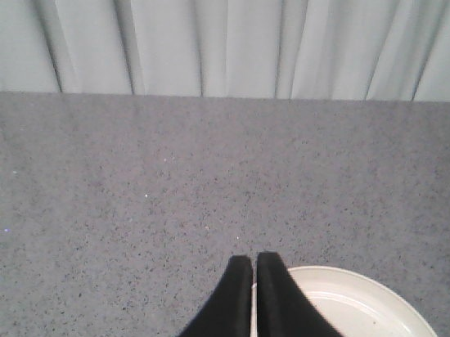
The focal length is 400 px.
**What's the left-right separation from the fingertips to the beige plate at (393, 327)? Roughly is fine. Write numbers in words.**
Thirteen centimetres right.

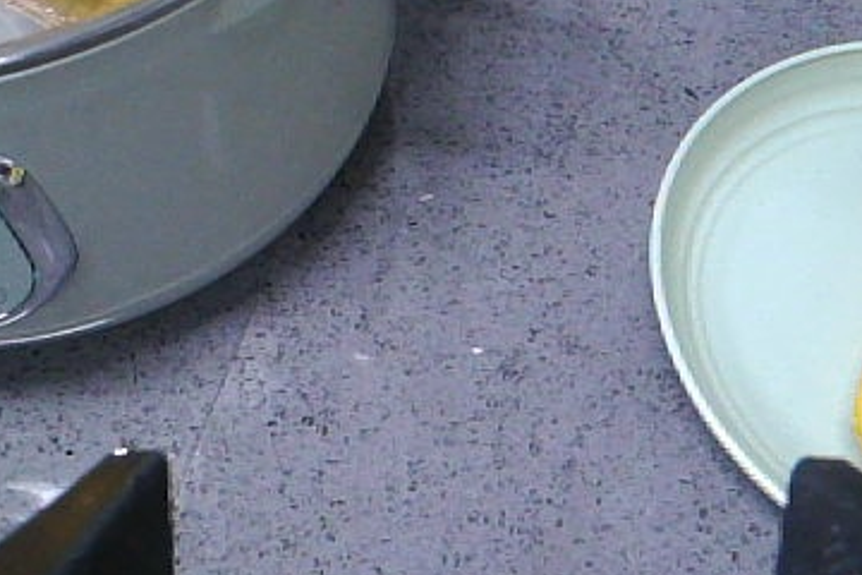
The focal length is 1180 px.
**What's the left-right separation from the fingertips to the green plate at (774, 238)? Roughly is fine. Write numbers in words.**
Ten centimetres right.

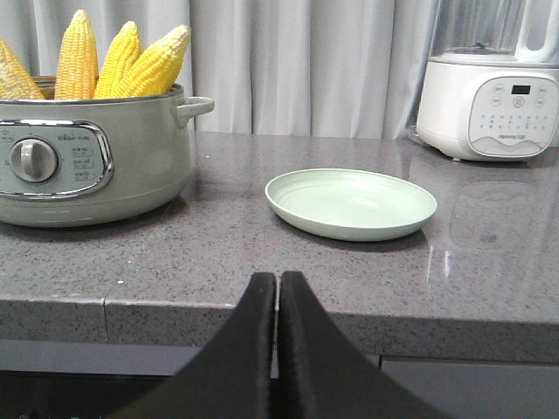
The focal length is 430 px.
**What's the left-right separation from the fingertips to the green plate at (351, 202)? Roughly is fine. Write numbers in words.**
Nine centimetres right.

